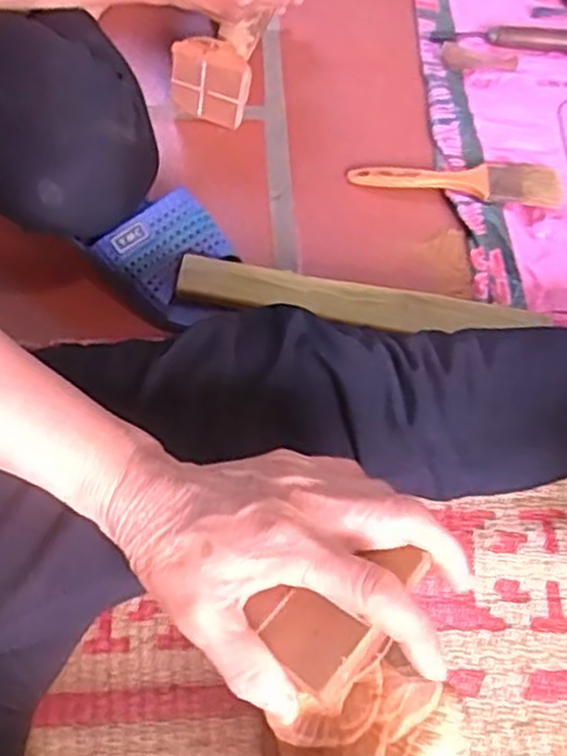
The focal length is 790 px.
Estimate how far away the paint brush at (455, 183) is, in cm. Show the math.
Opposite edges: (350, 169), (563, 195)
Physical size parallel to the image plane: about 19.1 cm
Size in the image = sqrt((563 - 350)^2 + (195 - 169)^2) = 215 px
Distance = focal length * physical size / size in the image = 790 * 19.1 / 215 = 70.2 cm
